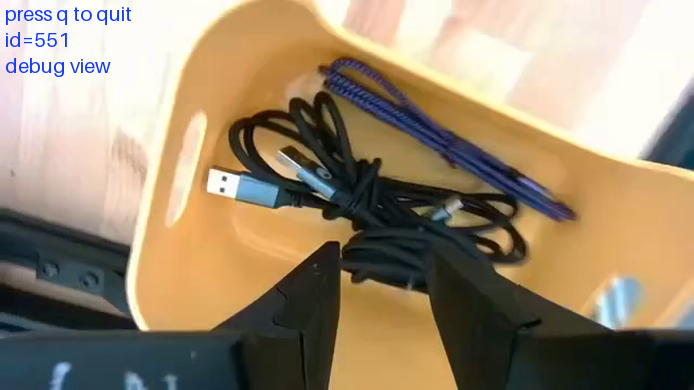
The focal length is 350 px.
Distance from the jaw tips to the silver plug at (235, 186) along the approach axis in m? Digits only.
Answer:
0.050
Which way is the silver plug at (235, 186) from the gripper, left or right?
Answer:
left
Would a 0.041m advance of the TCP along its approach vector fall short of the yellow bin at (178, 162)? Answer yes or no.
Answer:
no
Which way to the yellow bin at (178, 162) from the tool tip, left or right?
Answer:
left
